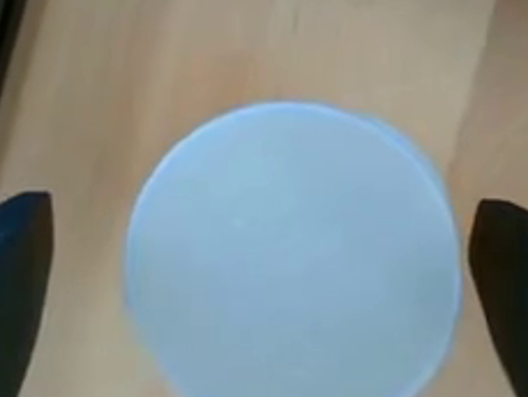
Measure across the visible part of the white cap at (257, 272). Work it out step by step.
Physical size ≈ 4.3 cm
Endpoints: (125, 272), (459, 272)
Size in the image = 459 - 125 = 334 px
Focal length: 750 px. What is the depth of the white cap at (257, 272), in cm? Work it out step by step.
Distance from the camera = focal length · physical size / size in the image = 750 · 4.3 / 334 = 9.7 cm
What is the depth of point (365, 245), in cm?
9.6
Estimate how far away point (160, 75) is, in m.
0.163
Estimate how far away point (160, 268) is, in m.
0.097
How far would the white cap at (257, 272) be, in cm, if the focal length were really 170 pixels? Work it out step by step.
Distance from the camera = focal length · physical size / size in the image = 170 · 4.3 / 334 = 2.2 cm
